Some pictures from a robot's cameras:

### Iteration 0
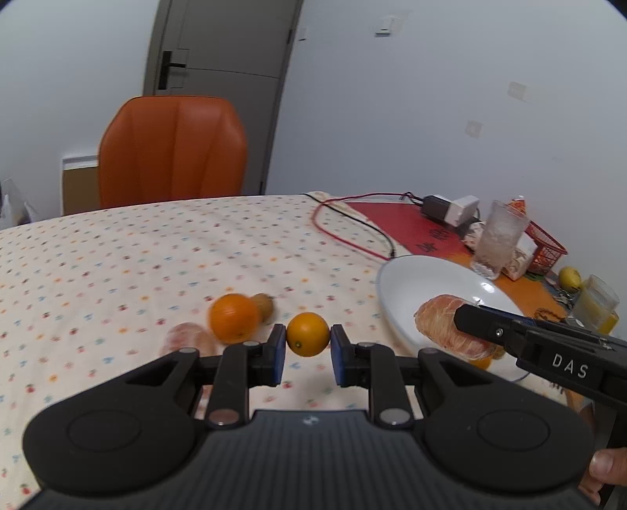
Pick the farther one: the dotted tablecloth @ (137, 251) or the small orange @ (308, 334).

dotted tablecloth


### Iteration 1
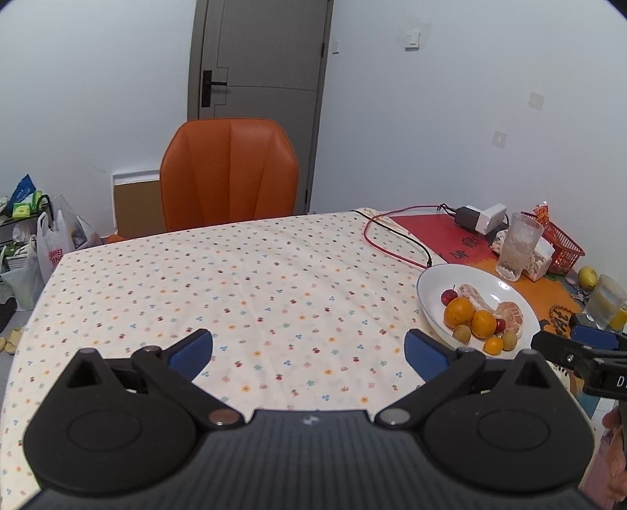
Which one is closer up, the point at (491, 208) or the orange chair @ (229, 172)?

point at (491, 208)

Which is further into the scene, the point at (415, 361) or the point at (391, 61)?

point at (391, 61)

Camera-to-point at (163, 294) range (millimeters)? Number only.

372

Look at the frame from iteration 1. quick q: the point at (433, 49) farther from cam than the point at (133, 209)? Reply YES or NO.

NO.

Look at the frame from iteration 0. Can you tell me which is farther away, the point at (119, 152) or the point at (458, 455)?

point at (119, 152)

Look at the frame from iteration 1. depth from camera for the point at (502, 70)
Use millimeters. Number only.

670

